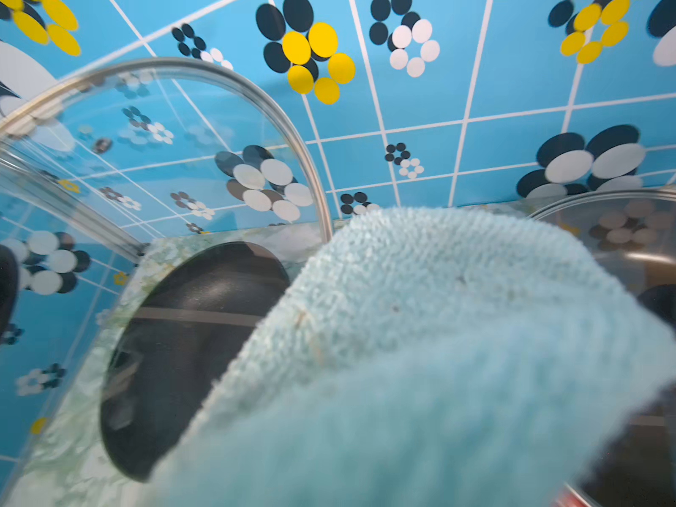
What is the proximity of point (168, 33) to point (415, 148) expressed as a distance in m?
0.338

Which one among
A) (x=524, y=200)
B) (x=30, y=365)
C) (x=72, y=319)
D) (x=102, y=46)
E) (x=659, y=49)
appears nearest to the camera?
(x=659, y=49)

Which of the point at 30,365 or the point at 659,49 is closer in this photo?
the point at 659,49

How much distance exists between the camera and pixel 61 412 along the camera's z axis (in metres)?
0.536

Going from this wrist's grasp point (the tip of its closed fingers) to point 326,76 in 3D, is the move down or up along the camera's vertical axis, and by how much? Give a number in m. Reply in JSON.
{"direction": "up", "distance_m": 0.254}

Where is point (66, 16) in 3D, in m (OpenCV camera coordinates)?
(-0.316, -0.257, 0.337)

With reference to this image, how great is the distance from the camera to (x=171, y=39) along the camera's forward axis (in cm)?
34.2

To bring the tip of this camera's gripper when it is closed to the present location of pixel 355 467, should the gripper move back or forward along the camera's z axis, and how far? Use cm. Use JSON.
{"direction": "back", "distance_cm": 4.4}

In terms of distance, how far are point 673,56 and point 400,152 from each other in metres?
0.296

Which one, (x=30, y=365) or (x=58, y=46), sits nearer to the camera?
(x=58, y=46)

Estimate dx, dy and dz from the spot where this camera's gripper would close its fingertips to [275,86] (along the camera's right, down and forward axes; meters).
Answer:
(-0.084, -0.252, 0.273)

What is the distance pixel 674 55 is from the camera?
274mm

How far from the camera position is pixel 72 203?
628mm

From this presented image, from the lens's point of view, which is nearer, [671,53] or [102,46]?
[671,53]

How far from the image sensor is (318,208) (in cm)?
23.5

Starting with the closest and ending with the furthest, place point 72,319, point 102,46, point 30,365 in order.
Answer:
point 102,46 → point 30,365 → point 72,319

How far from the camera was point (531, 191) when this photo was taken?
43.9cm

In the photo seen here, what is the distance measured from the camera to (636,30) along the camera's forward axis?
0.264 metres

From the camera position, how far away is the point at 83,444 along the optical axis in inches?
19.19

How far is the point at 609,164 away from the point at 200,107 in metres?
0.587

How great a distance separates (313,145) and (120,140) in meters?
0.327

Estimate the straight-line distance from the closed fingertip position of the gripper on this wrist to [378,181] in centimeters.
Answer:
41.2

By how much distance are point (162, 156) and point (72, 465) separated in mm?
486

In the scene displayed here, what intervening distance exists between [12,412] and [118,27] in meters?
0.671

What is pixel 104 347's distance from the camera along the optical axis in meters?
0.582

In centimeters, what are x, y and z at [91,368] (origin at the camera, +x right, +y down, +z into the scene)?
(-47.0, 20.5, 56.3)

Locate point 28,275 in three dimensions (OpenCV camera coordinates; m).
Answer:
(-0.621, 0.040, 0.595)
